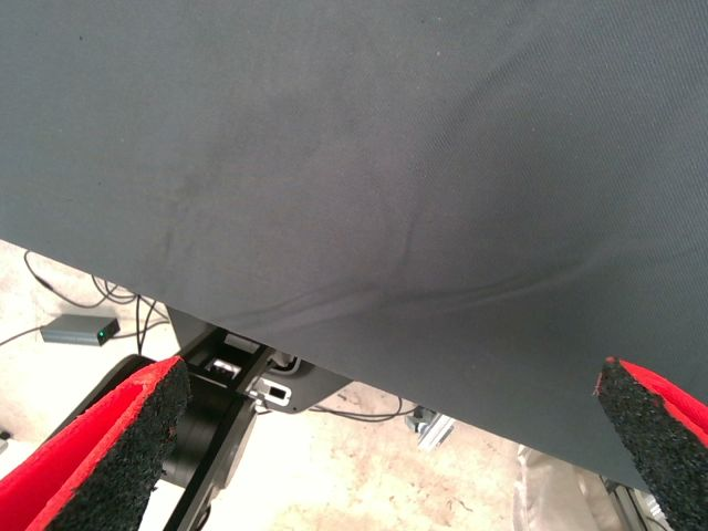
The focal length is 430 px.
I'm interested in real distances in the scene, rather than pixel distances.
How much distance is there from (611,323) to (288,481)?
182.3 cm

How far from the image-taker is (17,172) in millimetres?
222

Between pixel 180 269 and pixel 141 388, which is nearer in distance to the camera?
pixel 141 388

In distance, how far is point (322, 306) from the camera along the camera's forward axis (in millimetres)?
230

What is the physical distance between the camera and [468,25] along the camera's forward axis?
0.164 metres

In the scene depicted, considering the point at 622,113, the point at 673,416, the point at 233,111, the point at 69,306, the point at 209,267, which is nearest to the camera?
the point at 673,416

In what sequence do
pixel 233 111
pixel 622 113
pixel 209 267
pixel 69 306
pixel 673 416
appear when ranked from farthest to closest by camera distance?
pixel 69 306, pixel 209 267, pixel 233 111, pixel 622 113, pixel 673 416

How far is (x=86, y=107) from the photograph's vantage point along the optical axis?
0.659 feet

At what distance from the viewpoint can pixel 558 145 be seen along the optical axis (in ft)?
0.584

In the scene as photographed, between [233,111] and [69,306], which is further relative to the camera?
[69,306]

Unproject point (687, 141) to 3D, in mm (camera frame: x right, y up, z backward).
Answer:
(134, 54, -170)

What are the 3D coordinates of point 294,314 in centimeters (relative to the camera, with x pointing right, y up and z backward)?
(-3.4, -2.3, -23.5)

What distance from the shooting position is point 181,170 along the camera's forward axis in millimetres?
208

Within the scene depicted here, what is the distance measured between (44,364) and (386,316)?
2.088 meters

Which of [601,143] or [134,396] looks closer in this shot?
[134,396]

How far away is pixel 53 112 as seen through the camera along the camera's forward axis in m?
0.205

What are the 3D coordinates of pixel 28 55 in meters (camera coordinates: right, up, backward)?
(-0.151, 0.101, -0.195)

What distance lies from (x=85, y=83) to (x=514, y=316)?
0.770ft

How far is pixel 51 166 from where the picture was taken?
0.217 meters

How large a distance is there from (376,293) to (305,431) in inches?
61.92

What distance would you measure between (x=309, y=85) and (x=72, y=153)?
12.8cm

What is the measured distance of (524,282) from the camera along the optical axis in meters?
0.207

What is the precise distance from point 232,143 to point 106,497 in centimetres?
16.4
